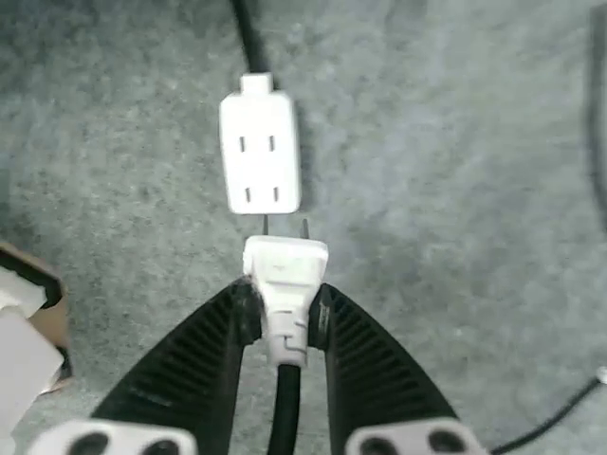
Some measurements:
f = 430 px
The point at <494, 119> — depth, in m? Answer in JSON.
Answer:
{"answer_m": 0.183}
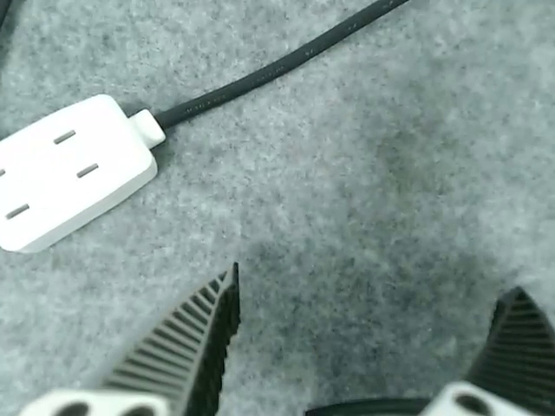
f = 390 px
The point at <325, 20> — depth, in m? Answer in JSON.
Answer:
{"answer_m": 0.148}
